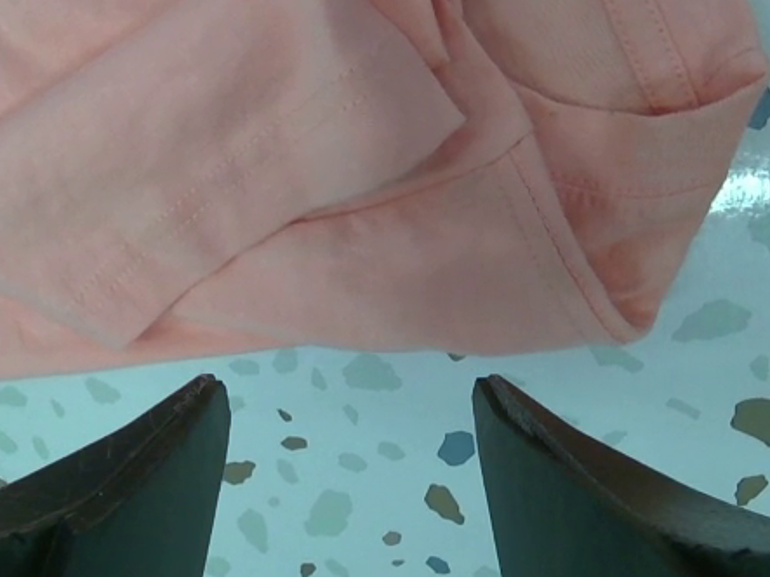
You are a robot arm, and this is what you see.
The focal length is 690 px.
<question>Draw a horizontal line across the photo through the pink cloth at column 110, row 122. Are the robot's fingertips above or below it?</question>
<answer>below</answer>
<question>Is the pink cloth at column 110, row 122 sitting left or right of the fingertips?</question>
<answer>left</answer>
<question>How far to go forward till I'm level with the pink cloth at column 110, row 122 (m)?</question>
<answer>roughly 0.072 m</answer>
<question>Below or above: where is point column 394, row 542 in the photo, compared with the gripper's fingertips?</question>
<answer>below</answer>
